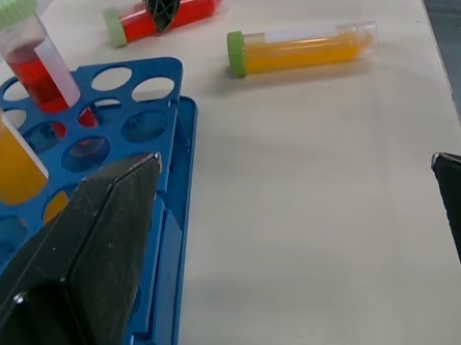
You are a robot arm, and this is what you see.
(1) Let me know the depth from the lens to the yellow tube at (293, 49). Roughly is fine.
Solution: 32 cm
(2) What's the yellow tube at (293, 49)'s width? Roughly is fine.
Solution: 3 cm
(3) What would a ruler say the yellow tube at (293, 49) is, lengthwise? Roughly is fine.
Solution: 12 cm
